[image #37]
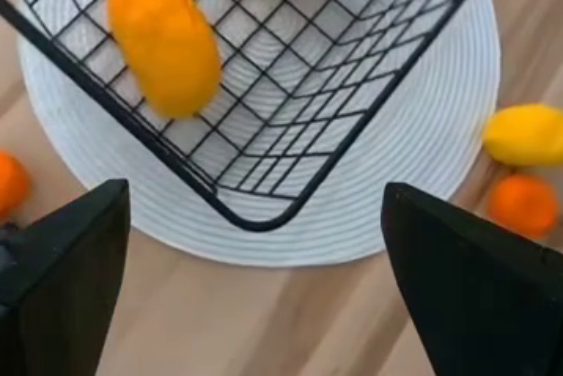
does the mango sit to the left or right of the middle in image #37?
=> left
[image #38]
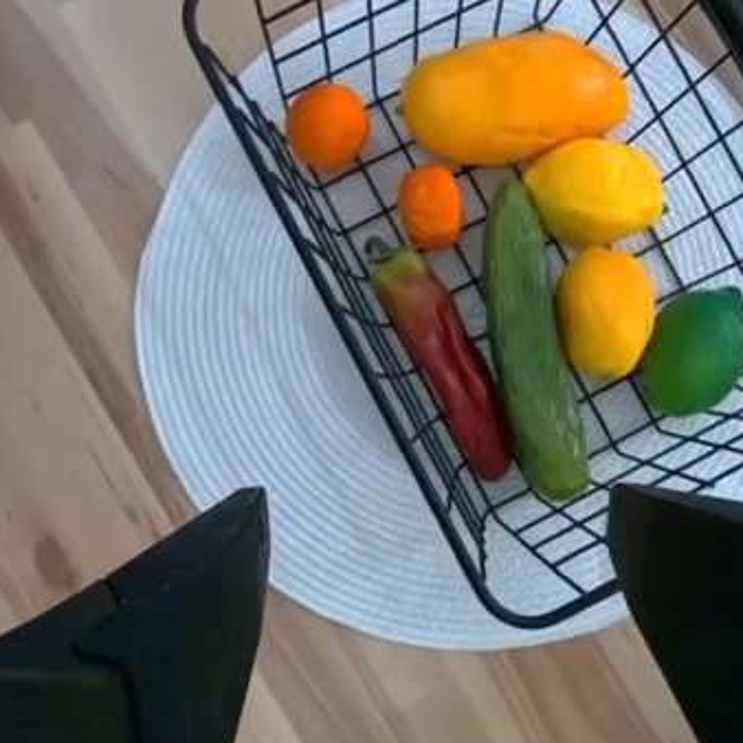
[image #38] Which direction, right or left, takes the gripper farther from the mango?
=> left
